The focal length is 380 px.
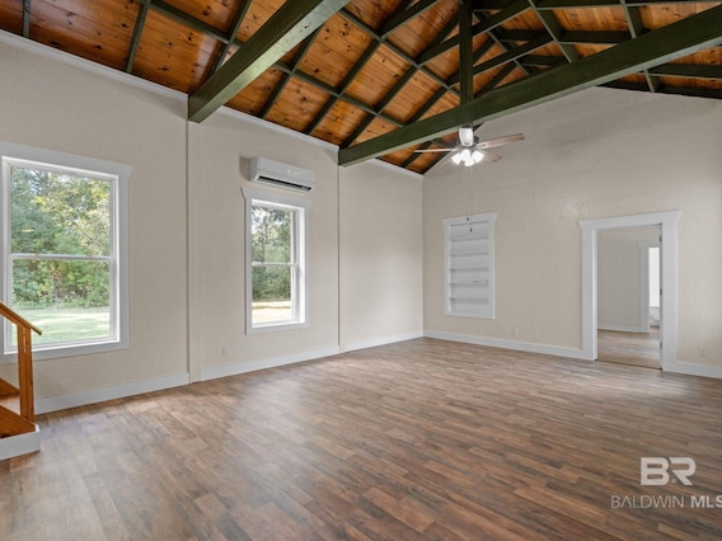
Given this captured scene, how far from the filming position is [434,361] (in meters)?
5.68

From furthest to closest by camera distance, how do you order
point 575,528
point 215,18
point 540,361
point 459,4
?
point 540,361 > point 459,4 > point 215,18 > point 575,528

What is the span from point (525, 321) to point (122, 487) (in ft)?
19.4

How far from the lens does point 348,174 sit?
6477 millimetres

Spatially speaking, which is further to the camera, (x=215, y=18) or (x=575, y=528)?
(x=215, y=18)

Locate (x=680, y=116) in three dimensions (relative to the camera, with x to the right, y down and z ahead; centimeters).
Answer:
(422, -204, 496)

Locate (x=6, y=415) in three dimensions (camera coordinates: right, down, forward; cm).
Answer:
(-250, 103, 265)

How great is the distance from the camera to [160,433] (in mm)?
3083

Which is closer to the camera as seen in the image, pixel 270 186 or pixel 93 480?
pixel 93 480

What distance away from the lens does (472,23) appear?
485 cm

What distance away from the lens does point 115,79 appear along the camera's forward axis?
3.98 meters

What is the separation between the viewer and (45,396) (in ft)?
11.7

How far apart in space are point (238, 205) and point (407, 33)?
10.1 ft

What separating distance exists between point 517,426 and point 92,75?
5.32 meters

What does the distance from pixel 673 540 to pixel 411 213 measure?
21.0 ft

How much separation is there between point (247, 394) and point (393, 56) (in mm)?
4669

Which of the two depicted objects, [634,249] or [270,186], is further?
[634,249]

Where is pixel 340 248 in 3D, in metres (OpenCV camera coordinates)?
(-0.36, -0.37, 6.32)

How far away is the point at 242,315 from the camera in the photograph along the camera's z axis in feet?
16.5

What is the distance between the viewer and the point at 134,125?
412cm

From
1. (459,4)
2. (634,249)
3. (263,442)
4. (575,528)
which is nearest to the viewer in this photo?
(575,528)

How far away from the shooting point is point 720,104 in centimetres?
469

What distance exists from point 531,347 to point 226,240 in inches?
201
